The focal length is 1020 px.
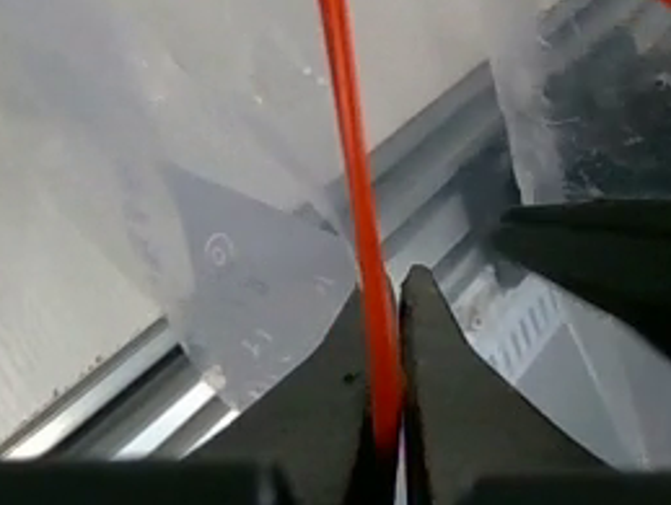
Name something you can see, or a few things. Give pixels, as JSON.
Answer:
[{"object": "clear zip-top bag", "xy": [161, 29]}]

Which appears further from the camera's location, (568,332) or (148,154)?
(568,332)

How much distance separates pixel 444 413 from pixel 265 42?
0.323m

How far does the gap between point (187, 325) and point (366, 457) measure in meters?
0.293

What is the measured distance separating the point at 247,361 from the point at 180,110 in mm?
99

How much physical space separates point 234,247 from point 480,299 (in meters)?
0.163

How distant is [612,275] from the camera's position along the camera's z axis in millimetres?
160

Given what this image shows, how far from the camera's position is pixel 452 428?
0.087m

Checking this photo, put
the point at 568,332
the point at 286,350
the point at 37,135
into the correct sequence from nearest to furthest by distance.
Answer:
1. the point at 37,135
2. the point at 286,350
3. the point at 568,332

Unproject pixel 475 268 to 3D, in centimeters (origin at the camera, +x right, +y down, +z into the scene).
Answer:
(7.0, 0.6, 50.0)

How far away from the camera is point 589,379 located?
0.589 metres

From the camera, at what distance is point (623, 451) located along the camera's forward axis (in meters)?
0.621

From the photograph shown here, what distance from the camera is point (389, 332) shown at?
0.115m

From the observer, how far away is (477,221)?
0.499 meters

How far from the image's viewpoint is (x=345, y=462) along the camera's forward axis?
3.19 inches

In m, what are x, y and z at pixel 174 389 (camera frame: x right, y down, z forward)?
(-0.057, 0.048, 0.370)

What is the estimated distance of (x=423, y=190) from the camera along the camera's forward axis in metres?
0.470
